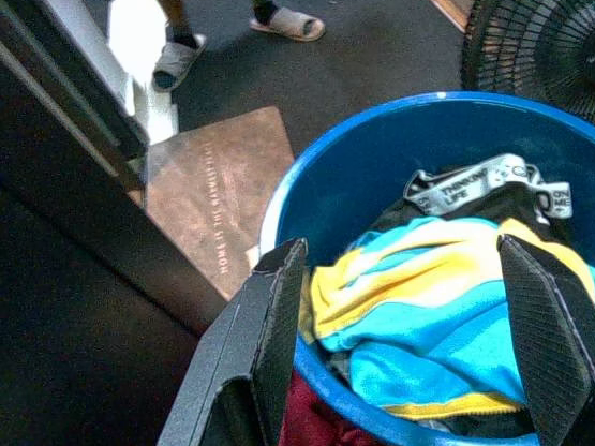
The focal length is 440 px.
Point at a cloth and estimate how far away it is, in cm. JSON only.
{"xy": [413, 300], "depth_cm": 34.5}
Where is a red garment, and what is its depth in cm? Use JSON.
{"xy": [313, 431], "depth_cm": 44.6}
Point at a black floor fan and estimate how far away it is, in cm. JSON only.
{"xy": [577, 24], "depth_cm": 47.4}
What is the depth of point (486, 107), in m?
0.412
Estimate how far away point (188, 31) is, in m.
1.313
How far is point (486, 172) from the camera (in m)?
0.443
